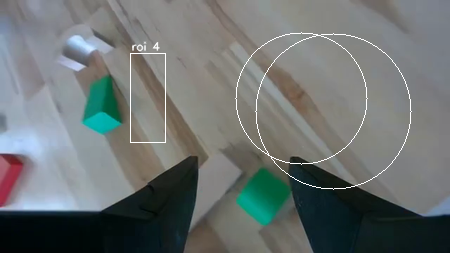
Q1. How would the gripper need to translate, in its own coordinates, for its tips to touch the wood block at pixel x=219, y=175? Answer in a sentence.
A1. In the tool frame, the wood block at pixel x=219, y=175 is offset from the fingertips by 17 mm to the left, 50 mm down and 75 mm forward.

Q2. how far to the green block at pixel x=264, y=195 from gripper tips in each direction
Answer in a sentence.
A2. From the current fingertip position, the green block at pixel x=264, y=195 is reached by moving 19 mm to the right, 54 mm down and 52 mm forward.

